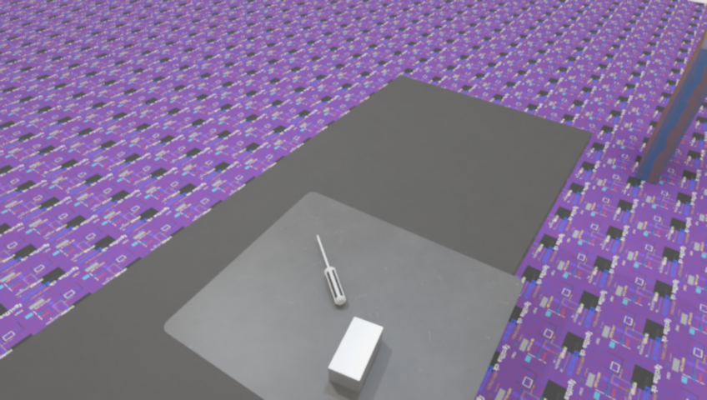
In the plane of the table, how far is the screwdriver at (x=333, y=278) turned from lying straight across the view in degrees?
73°.
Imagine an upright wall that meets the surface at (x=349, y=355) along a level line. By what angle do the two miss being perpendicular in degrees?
0°.
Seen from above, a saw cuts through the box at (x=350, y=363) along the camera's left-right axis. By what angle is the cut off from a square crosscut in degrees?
23°.
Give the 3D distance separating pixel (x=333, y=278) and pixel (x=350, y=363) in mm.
160 mm.
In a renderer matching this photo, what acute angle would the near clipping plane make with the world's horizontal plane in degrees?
49°.
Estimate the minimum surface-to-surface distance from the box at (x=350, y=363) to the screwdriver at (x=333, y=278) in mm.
47 mm.
